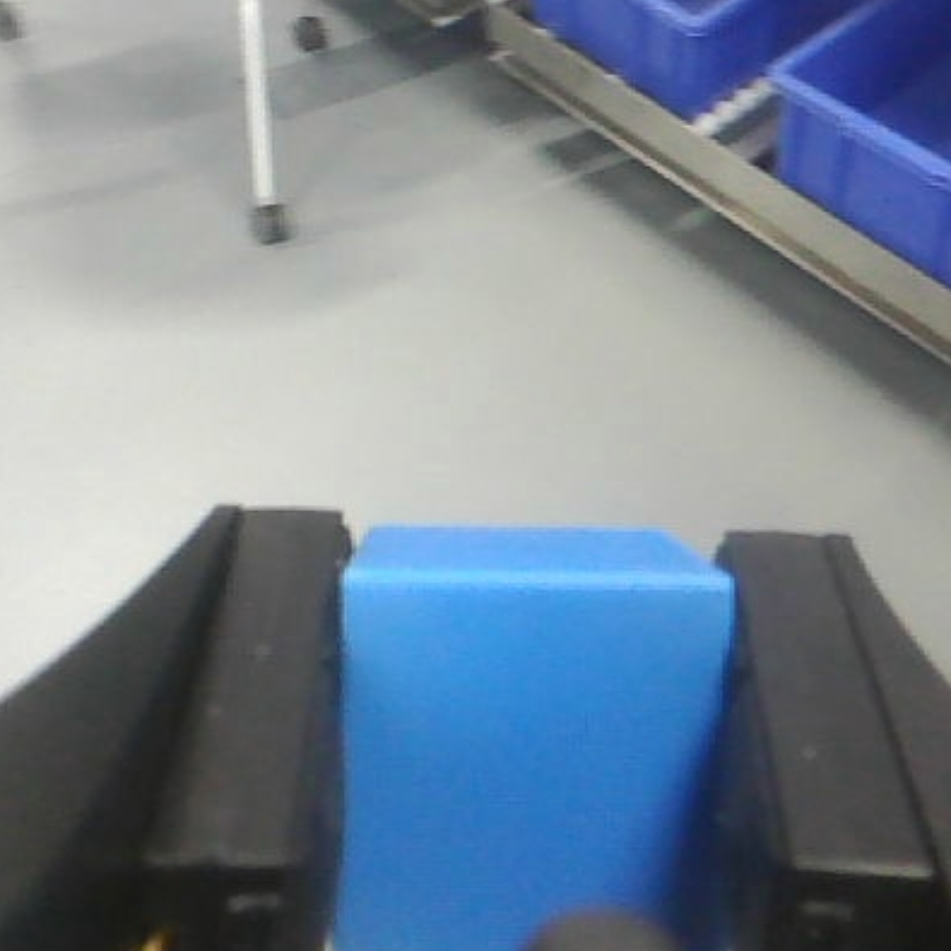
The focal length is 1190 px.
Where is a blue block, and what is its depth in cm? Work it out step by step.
Position in the image: (535, 670)
Edges: (531, 934), (539, 529)
Apparent size = sqrt((539 - 531)^2 + (934 - 529)^2) = 405 px
True size ≈ 3.8 cm
Depth = focal length * true size / apparent size = 1190 * 3.8 / 405 = 11.2 cm
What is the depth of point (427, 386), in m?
1.494
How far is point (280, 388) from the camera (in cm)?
147.6
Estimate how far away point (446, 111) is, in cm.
192.3
